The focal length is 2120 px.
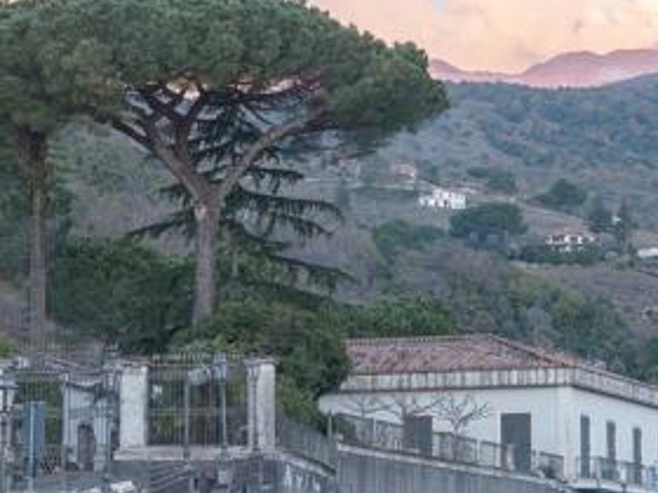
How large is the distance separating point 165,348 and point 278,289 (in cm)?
395

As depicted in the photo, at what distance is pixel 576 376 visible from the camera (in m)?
74.6

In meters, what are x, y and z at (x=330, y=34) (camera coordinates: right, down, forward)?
(0.03, -6.06, 60.64)

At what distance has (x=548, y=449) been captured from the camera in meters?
75.0

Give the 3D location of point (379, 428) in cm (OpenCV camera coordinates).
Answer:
(156, 560, 6510)

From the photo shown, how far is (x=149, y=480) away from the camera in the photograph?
5084cm

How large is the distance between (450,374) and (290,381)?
15.6 m

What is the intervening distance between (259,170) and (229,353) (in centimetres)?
1013

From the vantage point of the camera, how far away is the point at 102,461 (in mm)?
52844

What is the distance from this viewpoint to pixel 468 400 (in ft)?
244

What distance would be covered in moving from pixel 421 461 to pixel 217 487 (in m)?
15.0

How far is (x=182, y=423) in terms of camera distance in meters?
53.1

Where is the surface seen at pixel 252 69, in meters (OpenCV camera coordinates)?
(-2.16, -5.00, 59.88)

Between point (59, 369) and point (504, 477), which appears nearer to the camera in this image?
point (59, 369)

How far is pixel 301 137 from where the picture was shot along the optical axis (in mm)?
64112

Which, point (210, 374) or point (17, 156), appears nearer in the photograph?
point (210, 374)

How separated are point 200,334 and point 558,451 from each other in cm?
1908

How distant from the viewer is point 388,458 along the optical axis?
62919 mm

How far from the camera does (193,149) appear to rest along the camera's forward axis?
2511 inches

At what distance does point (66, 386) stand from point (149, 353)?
12.8 metres

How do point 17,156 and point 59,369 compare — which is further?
point 17,156
